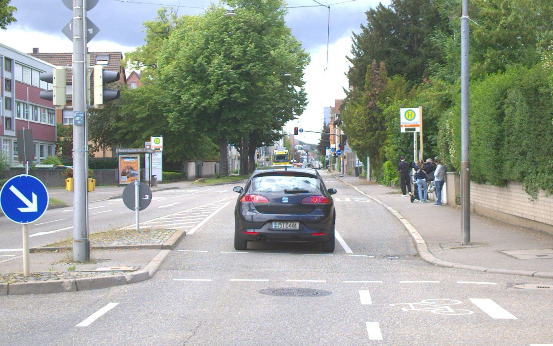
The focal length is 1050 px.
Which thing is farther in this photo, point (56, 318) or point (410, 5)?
point (410, 5)

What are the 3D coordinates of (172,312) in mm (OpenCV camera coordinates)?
(-1071, 1425, 10851)

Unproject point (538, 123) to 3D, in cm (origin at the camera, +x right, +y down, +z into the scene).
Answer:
(489, -92, 1966)

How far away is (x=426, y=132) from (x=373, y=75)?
119 ft

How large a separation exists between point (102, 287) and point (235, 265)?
3.83 metres

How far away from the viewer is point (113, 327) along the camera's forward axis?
385 inches

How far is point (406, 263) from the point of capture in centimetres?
1657

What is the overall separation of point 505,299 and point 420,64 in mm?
63696

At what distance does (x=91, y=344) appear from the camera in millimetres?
9005

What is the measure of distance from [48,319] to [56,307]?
852 millimetres

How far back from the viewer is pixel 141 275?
13.3m

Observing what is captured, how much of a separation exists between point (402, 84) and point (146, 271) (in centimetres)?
5582

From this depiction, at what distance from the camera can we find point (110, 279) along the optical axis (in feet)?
42.3

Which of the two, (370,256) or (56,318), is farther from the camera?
(370,256)

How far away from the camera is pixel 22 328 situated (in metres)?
9.81

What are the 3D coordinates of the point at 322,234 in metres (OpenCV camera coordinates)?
(0.74, 0.98, 17.02)

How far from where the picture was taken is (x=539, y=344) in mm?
8985

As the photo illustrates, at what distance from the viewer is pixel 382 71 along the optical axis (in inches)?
2606

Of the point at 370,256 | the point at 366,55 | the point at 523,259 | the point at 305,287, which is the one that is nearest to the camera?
the point at 305,287

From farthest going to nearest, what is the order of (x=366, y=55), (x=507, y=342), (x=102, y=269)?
(x=366, y=55), (x=102, y=269), (x=507, y=342)

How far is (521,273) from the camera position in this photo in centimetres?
1434

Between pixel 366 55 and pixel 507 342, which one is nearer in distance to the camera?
pixel 507 342

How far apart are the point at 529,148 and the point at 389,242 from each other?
11.2ft
